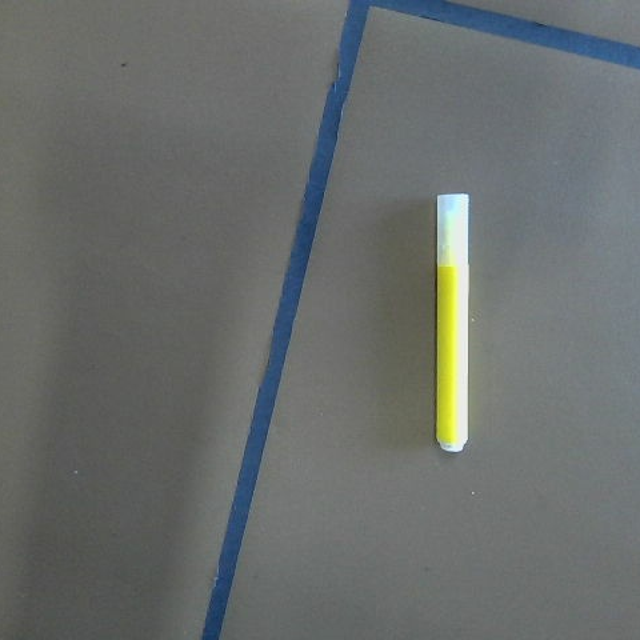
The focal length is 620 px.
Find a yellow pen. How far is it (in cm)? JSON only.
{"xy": [452, 326], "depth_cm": 31.8}
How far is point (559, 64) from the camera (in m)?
0.307
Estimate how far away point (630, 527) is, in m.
0.335
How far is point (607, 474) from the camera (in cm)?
33.2
